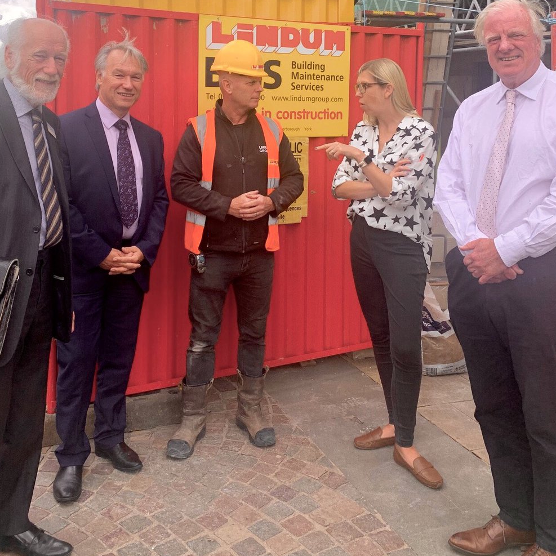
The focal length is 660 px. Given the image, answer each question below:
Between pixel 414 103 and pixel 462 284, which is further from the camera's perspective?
pixel 414 103

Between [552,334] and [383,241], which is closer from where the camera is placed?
[552,334]

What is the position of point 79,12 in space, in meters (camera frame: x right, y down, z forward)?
(-1.14, -1.53, 3.72)

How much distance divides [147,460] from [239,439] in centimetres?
58

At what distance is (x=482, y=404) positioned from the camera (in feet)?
9.72

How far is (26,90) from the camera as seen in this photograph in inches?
100

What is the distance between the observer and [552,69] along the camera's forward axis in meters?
4.29

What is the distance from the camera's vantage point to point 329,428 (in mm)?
4207

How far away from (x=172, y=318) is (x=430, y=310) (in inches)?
77.9

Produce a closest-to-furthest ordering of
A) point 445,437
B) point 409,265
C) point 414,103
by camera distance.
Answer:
point 409,265, point 445,437, point 414,103

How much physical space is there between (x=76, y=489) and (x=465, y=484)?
2.03m

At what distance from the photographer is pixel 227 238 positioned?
3.75 metres

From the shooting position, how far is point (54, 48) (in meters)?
2.58

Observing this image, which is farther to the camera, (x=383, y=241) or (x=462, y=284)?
(x=383, y=241)

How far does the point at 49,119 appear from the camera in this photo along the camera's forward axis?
2861 millimetres

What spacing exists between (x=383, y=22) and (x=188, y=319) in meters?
3.36

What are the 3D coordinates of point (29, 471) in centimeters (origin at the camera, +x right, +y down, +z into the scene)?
(-108, 84, 286)

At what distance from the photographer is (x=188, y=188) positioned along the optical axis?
361 centimetres

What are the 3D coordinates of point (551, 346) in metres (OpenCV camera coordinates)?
(1.06, 0.27, 2.59)

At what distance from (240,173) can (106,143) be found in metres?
0.76

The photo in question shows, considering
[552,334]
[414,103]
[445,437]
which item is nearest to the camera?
[552,334]

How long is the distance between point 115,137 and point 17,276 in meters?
1.34

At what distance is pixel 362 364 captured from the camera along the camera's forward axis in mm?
5354
